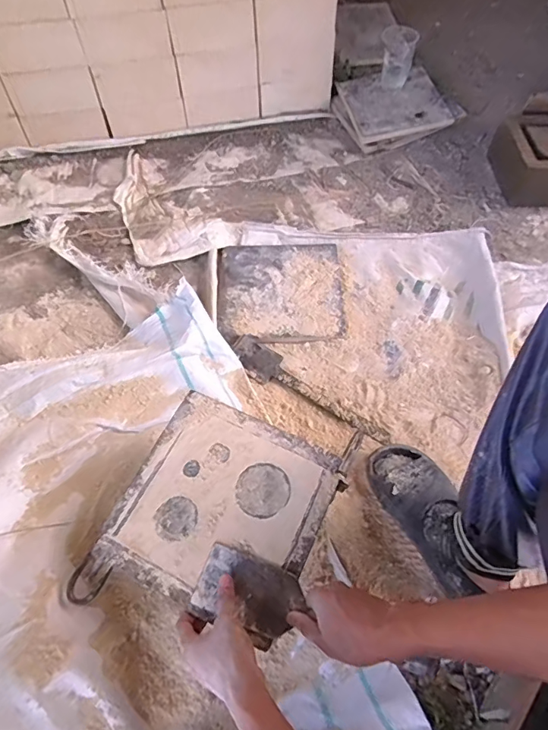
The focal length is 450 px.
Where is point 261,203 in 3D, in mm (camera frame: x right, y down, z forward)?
(-30, -383, 1066)

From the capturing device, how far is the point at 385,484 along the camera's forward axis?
67.6cm

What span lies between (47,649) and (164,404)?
364mm

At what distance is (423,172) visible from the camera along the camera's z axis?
43.24 inches

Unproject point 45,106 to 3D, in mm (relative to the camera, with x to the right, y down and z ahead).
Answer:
(-545, -616, 1070)

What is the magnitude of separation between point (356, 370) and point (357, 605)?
1.473 ft

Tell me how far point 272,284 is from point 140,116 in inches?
24.07

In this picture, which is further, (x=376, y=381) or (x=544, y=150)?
(x=544, y=150)

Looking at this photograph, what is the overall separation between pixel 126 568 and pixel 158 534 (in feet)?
0.17

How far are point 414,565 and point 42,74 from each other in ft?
4.10

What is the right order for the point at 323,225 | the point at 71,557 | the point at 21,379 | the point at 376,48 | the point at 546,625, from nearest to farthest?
the point at 546,625 → the point at 71,557 → the point at 21,379 → the point at 323,225 → the point at 376,48

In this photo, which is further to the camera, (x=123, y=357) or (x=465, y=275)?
(x=465, y=275)

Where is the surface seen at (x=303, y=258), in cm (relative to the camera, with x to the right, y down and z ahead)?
(6.2, -22.5, 94.6)

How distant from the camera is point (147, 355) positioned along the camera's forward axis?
779 mm

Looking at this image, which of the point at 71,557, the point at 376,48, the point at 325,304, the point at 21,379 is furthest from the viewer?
the point at 376,48

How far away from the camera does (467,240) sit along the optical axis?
37.09 inches

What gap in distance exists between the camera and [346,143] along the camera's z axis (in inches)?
45.72

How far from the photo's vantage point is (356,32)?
51.77 inches

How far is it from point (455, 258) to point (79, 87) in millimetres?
947

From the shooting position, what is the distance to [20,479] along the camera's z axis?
0.66 metres

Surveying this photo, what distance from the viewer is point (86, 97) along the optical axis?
1072mm

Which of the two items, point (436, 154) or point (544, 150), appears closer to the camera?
point (544, 150)

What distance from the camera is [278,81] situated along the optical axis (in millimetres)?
1127
